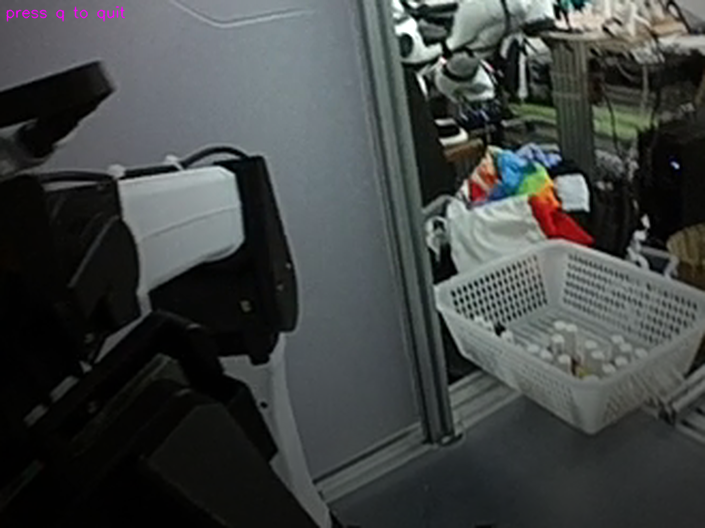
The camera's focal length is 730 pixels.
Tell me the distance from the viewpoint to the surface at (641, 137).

2627 millimeters.

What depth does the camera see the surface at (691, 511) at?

685 millimeters.

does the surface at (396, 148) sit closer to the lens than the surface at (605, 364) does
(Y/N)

Y.

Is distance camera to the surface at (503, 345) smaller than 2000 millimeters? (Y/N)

Y.

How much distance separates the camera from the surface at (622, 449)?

796 millimeters.

